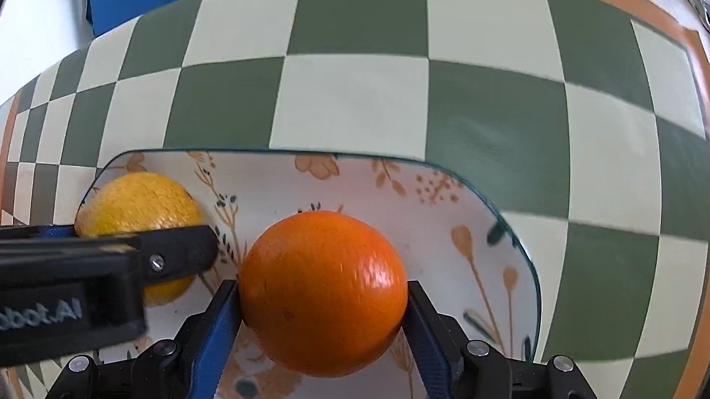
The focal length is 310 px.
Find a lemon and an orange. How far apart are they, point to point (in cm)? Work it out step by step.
Lemon: at (140, 207), depth ≈ 10.8 cm
Orange: at (322, 292), depth ≈ 8.9 cm
Difference in the image plane ≈ 7.5 cm
Depth difference = 10.8 - 8.9 = 1.9 cm
Distance = √(difference in the image plane² + depth difference²) = √(7.5² + 1.9²) = 7.7 cm
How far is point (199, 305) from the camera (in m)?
0.161
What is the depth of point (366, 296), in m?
0.090
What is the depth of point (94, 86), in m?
0.220
